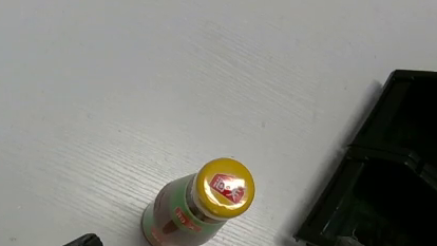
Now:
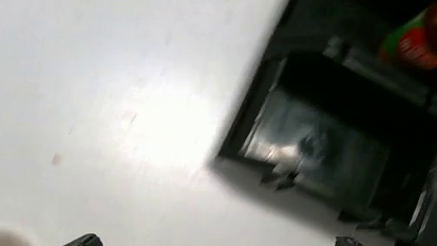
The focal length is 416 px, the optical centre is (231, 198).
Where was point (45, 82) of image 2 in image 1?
[155, 142]
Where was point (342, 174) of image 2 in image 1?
out of view
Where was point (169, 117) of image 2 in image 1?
hidden
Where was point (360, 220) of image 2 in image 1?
out of view
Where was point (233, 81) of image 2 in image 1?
[311, 173]
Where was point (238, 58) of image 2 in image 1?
[317, 154]
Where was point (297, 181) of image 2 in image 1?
out of view
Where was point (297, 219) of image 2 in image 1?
out of view
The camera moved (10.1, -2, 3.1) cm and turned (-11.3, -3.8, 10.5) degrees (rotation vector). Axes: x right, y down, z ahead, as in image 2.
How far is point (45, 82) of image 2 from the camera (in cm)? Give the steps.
Same point in image 1: (155, 142)
Lens distortion: small
Corrected for the turn = (155, 142) rotated by (11.3, 3.8, -10.5) degrees = (164, 70)
Disparity in x = 164 - 45 = 119 px
Pixels from centre = 164 - 231 = -67 px
Depth = (focal length × move right - pixels from centre × move ahead) / disparity = (416 × 10.1 - (-67) × 3.1) / 119 = (4201.6 - (-207.7)) / 119 = 4409.3 / 119 = 37.1 cm
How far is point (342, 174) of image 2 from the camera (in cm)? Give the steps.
Same point in image 1: out of view, so can't triangulate
Depth by eye ≈ 42.4 cm
